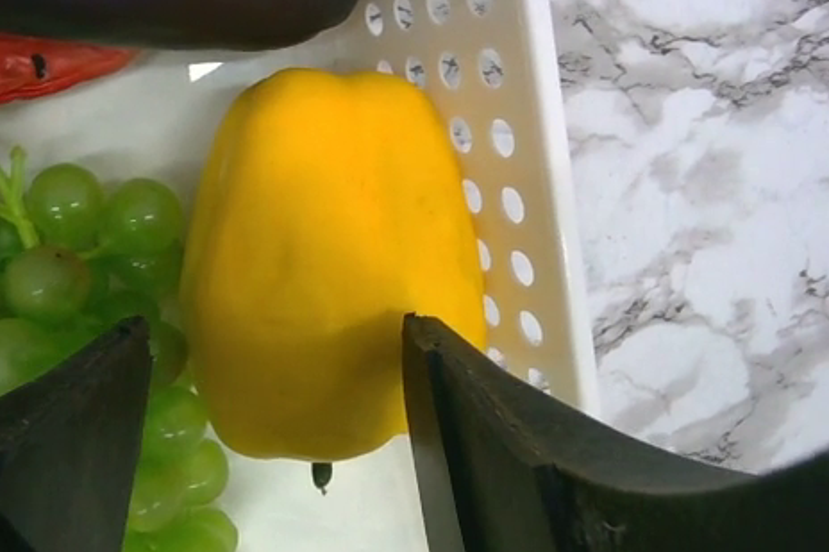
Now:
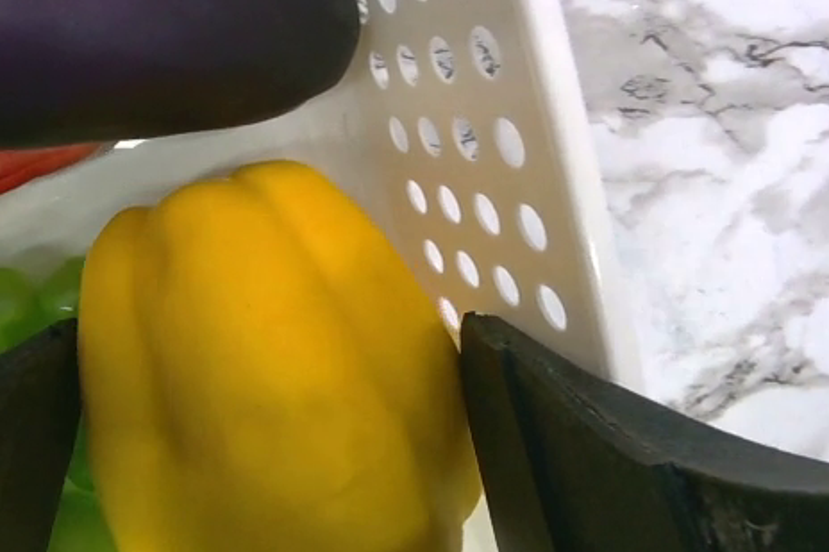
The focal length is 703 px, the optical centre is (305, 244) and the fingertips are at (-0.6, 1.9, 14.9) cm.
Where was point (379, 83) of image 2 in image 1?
[373, 30]
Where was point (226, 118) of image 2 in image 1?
[260, 37]
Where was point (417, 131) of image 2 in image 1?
[405, 69]
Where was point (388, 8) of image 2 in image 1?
out of view
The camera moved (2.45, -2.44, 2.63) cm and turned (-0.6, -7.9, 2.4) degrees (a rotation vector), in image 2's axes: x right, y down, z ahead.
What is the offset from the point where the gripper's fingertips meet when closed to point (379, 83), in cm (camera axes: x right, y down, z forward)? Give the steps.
Same point in image 1: (373, 30)
Lens distortion: small
With the camera's turn undone = (373, 30) rotated by (0.6, 7.9, -2.4) degrees = (464, 12)
Disparity in x = 464 - 379 = 85 px
Pixels from centre = 464 - 305 = 159 px
Depth = (focal length · move right - pixels from centre · move ahead) / disparity = (703 · 2.45 - 159 · 2.63) / 85 = (1722.35 - 418.17) / 85 = 1304.18 / 85 = 15.3 cm
Right of the camera = (x - centre x) · depth / focal length = (379 - 305) · 15.3 / 703 = 1.6 cm
Down from the camera = (y - centre y) · depth / focal length = (83 - 244) · 15.3 / 703 = -3.5 cm
From the fingertips = (right, down, depth) - fingertips = (1.6, -3.5, 15.3) - (-0.6, 1.9, 14.9) = (2.2, -5.4, 0.4) cm
Between the fingers? no
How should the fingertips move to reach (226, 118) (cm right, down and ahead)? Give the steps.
Same point in image 1: (260, 37)
Lens distortion: small
With the camera's turn undone = (260, 37) rotated by (0.6, 7.9, -2.4) degrees = (348, 29)
Disparity in x = 348 - 226 = 122 px
Pixels from centre = 348 - 305 = 43 px
Depth = (focal length · move right - pixels from centre · move ahead) / disparity = (703 · 2.45 - 43 · 2.63) / 122 = (1722.35 - 113.09) / 122 = 1609.26 / 122 = 13.2 cm
Right of the camera = (x - centre x) · depth / focal length = (226 - 305) · 13.2 / 703 = -1.5 cm
Down from the camera = (y - centre y) · depth / focal length = (118 - 244) · 13.2 / 703 = -2.4 cm
From the fingertips = (right, down, depth) - fingertips = (-1.5, -2.4, 13.2) - (-0.6, 1.9, 14.9) = (-0.9, -4.3, -1.7) cm
Between the fingers? no
